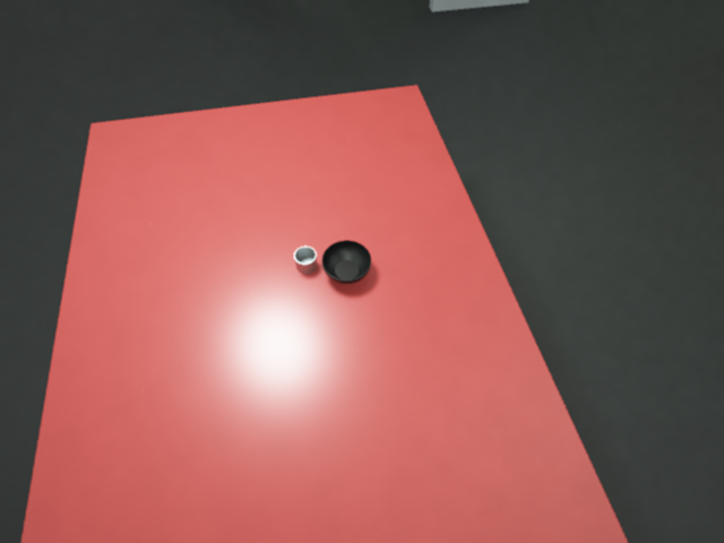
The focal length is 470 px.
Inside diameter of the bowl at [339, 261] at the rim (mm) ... 92
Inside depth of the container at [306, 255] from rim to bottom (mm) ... 33
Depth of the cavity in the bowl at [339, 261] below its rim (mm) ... 35
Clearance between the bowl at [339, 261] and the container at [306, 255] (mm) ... 12
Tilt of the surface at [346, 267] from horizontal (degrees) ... 0
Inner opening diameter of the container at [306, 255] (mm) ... 40
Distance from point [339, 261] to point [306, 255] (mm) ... 70
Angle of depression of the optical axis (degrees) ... 56
